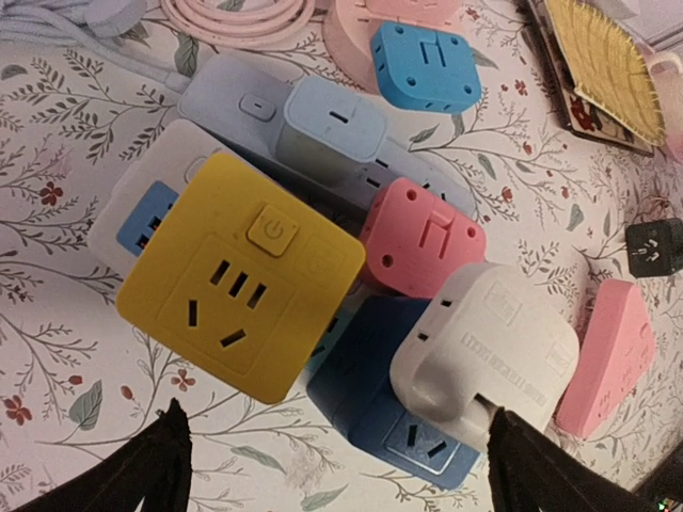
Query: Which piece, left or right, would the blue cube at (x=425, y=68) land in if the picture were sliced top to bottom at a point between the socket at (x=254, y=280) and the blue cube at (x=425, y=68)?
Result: right
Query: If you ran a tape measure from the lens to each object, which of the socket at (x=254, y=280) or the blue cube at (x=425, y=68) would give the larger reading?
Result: the blue cube
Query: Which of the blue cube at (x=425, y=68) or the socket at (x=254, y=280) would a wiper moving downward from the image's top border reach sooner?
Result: the blue cube
